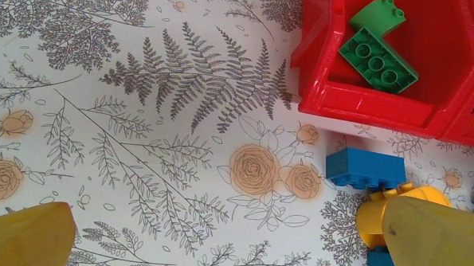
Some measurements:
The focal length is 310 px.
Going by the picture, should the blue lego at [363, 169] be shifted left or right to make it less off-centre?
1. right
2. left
2. left

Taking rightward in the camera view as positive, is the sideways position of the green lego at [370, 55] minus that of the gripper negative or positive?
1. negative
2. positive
2. positive

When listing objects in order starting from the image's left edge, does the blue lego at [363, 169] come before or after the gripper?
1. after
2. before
1. after

